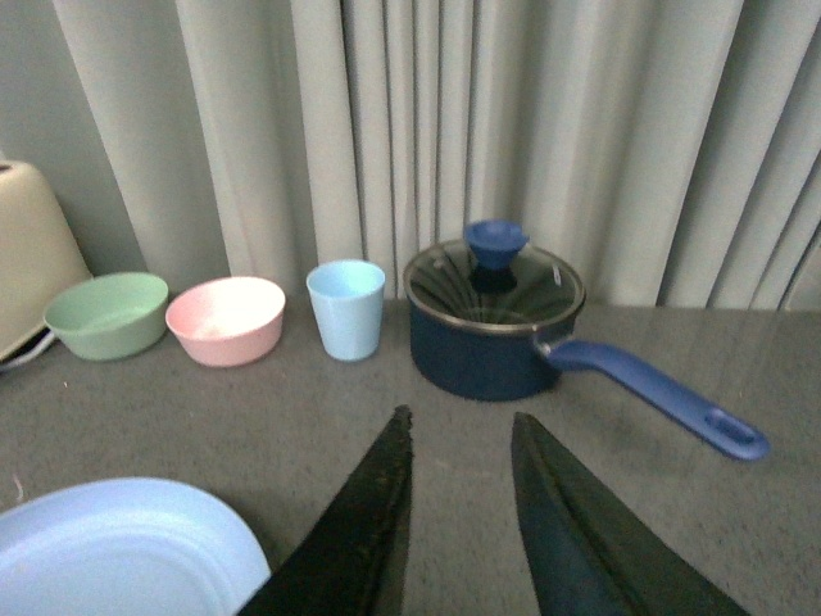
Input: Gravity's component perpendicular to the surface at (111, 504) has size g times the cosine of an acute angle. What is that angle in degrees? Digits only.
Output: 67
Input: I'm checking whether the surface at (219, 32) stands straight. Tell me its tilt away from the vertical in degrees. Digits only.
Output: 1
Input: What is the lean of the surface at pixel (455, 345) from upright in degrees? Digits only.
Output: 9
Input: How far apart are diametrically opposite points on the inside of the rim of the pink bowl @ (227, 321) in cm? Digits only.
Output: 11
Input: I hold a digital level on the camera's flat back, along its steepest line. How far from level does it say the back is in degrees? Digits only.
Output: 60
